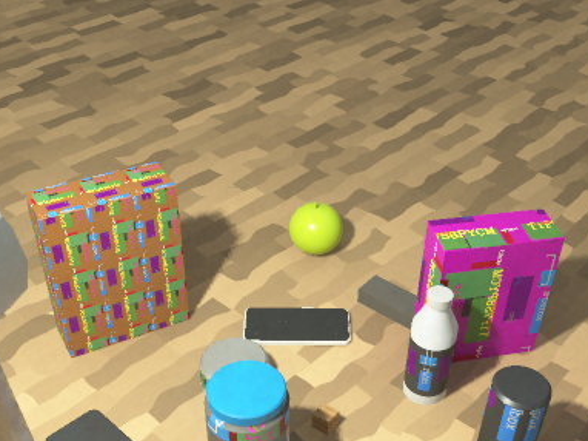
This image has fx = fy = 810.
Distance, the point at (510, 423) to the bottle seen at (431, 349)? 5.2 in
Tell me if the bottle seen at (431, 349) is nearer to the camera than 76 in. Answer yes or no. yes
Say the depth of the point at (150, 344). 42.1 in
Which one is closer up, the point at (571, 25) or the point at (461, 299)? the point at (461, 299)
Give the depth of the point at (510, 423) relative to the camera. 33.2 in
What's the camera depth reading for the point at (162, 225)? 39.6 in
